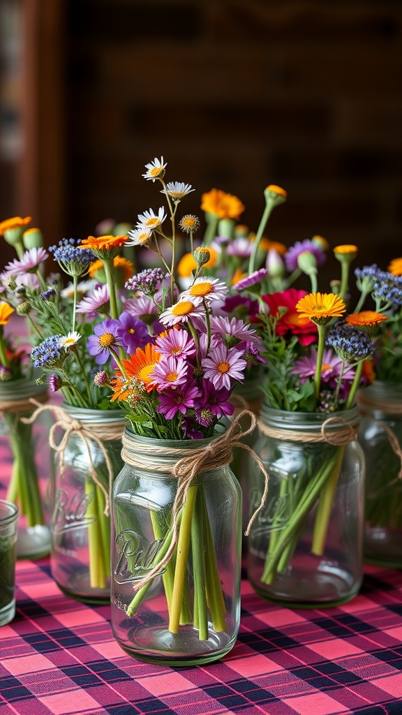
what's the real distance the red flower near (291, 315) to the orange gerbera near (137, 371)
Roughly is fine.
Close to 17 cm.
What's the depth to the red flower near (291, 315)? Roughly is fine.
The red flower near (291, 315) sits about 109 cm away.
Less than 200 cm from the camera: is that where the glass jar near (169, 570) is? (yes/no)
yes
